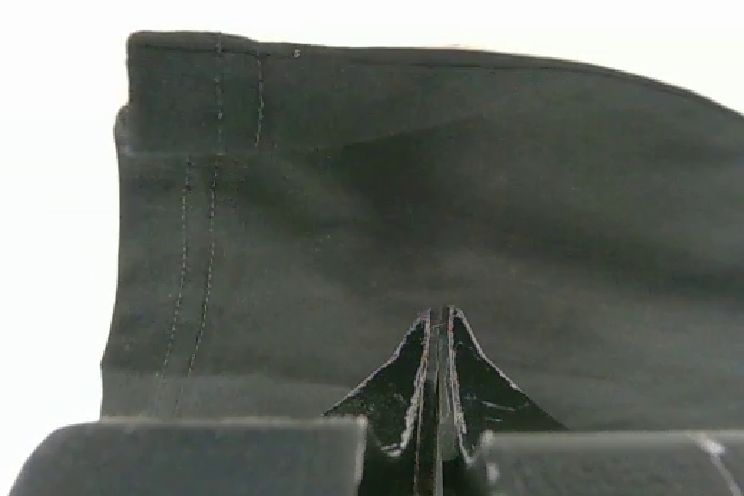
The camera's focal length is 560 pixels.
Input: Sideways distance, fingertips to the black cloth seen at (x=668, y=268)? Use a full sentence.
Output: The lateral shift required before the jaws line up with the black cloth is 7.0 centimetres right.
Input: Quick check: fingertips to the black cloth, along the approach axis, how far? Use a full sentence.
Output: The forward offset of the black cloth from the gripper's fingertips along the approach axis is 2.5 centimetres.
